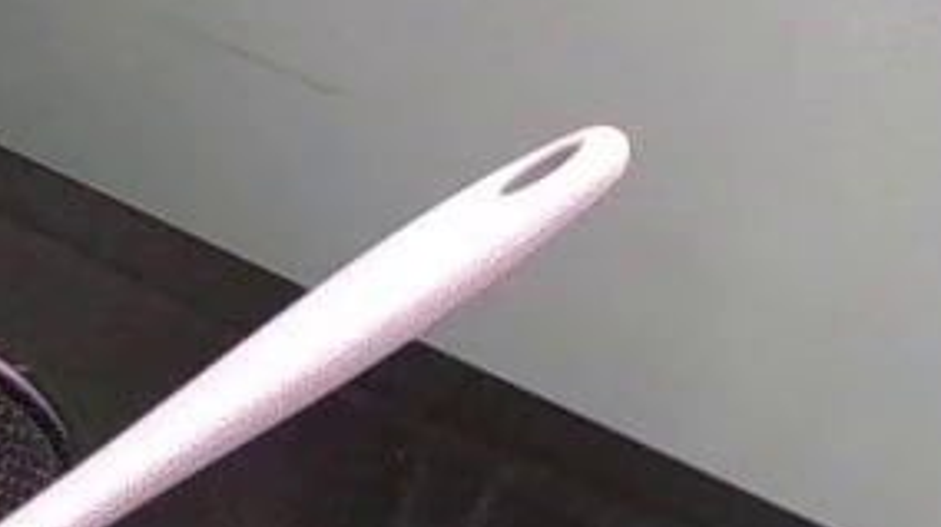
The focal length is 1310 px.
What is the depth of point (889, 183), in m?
0.69
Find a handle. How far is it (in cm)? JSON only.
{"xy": [462, 246], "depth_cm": 15.6}
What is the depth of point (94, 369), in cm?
37.7
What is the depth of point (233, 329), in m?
0.41
